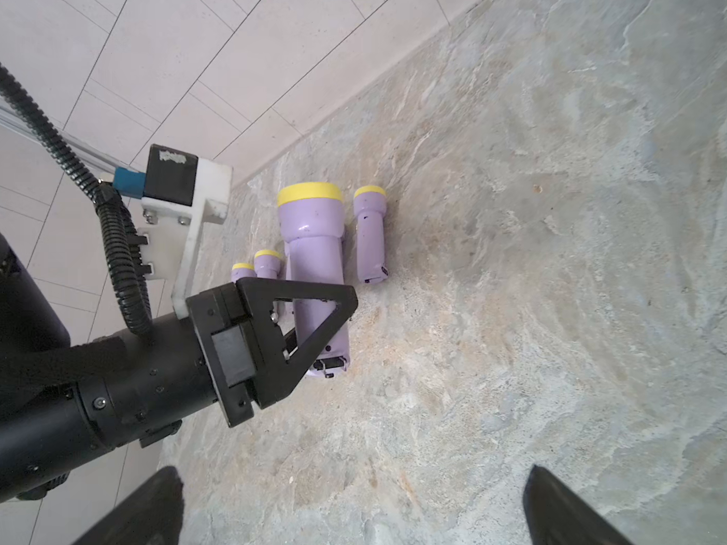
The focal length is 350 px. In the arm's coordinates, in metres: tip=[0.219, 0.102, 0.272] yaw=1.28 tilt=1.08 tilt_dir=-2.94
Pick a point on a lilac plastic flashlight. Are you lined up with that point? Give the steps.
Lilac plastic flashlight: pixel (368, 198)
Spot straight below the gripper: (571, 466)
Error right in the image ≈ -0.162 m
Error up in the image ≈ 0.296 m
Image right, in the arm's axes = (cos(yaw), sin(yaw)) = (cos(1.28), sin(1.28)) = (0.287, 0.958)
Image up, in the arm's axes = (-sin(yaw), cos(yaw)) = (-0.958, 0.287)
Move = error right × image right + error up × image up = -0.162 × (0.287, 0.958) + 0.296 × (-0.958, 0.287) = (-0.330, -0.070) m
New position = tip + move = (0.219, 0.102) + (-0.330, -0.070) = (-0.111, 0.032) m
Distance to move = √((-0.330)² + (-0.070)²) = 0.337 m
Lined up (within 0.02 m)? 0.337 ≥ 0.02, so no
